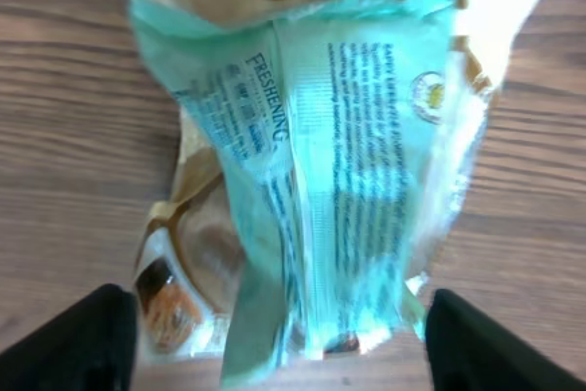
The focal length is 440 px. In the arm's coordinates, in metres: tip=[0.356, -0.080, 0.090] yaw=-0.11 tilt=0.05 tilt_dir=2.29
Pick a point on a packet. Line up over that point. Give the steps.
Packet: at (328, 22)
Spot straight below the gripper: (280, 141)
Error right in the image ≈ 0.013 m
Error up in the image ≈ 0.056 m
Image right, in the arm's axes = (cos(yaw), sin(yaw)) = (cos(-0.11), sin(-0.11)) = (0.994, -0.110)
Image up, in the arm's axes = (-sin(yaw), cos(yaw)) = (0.110, 0.994)
Move = error right × image right + error up × image up = 0.013 × (0.994, -0.110) + 0.056 × (0.110, 0.994) = (0.019, 0.054) m
Target = tip + move = (0.356, -0.080) + (0.019, 0.054) = (0.375, -0.026) m
Distance to move = √(0.019² + 0.054²) = 0.057 m
Lined up before moving (within 0.02 m)? 0.057 ≥ 0.02, so no
